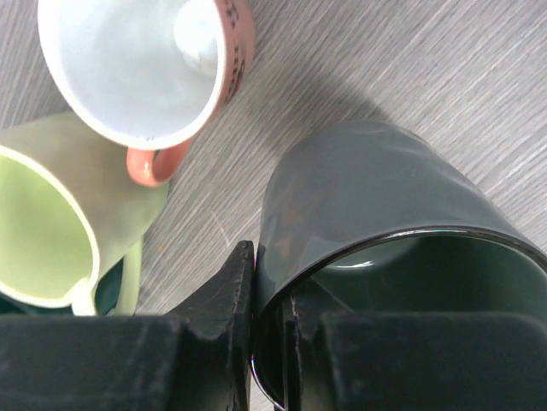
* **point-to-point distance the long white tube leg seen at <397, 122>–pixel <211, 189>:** no long white tube leg in view
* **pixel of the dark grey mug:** <379, 171>
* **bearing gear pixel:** not in this picture
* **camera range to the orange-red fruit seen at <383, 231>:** can't see any orange-red fruit
